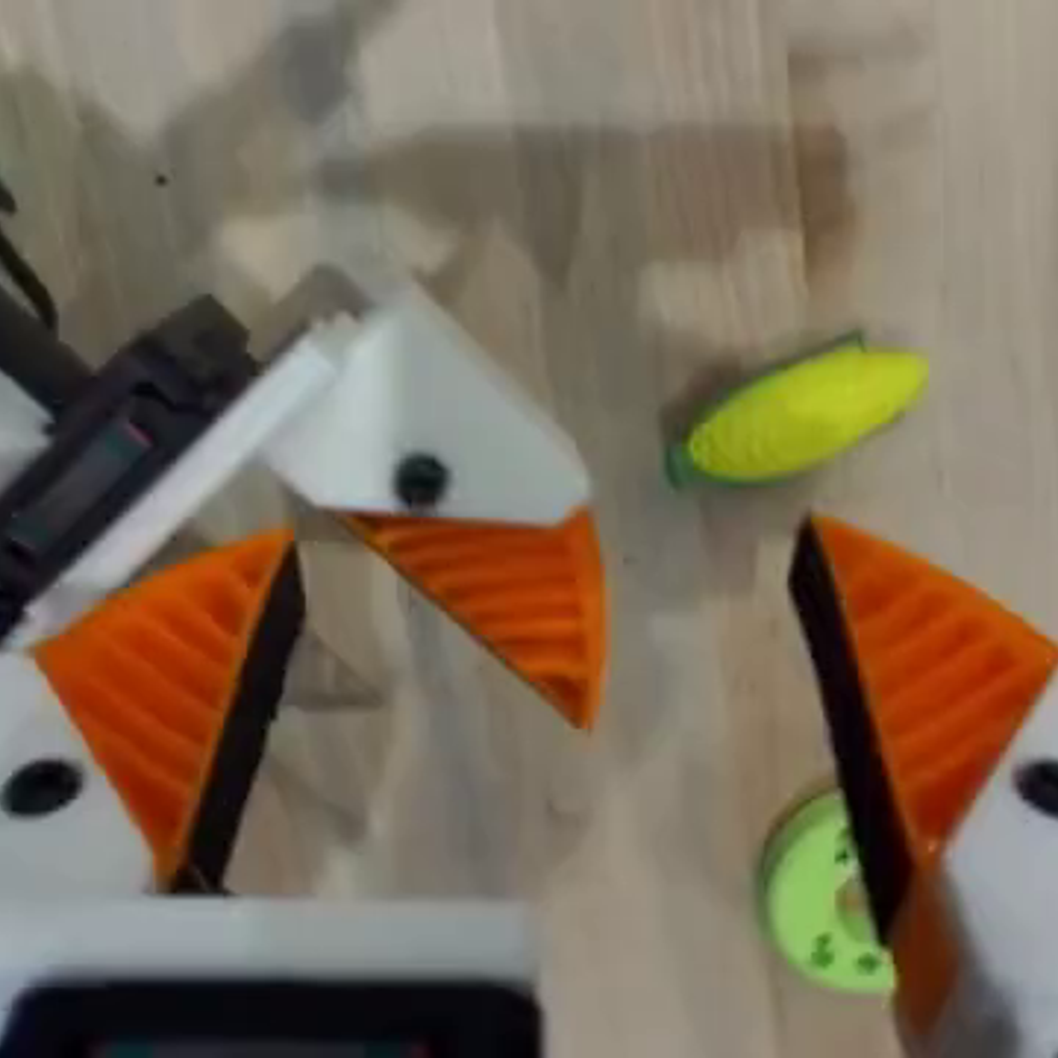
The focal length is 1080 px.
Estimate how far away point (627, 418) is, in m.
0.385
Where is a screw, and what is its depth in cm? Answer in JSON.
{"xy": [1056, 789], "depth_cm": 11.6}
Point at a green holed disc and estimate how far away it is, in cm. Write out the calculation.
Location: (815, 915)
Edge pixels: (789, 816), (841, 987)
Apparent size = √((841 - 789)² + (987 - 816)²) = 179 px
True size ≈ 7.4 cm
Distance = focal length × true size / apparent size = 1080 × 7.4 / 179 = 44.6 cm
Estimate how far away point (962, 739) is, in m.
0.122
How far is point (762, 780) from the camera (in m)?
0.427
